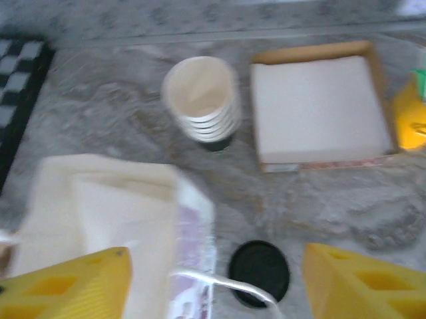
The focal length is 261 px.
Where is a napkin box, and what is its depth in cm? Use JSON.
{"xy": [320, 106], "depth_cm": 45.4}
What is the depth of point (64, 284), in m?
0.071
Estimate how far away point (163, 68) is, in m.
0.551
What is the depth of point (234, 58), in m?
0.538
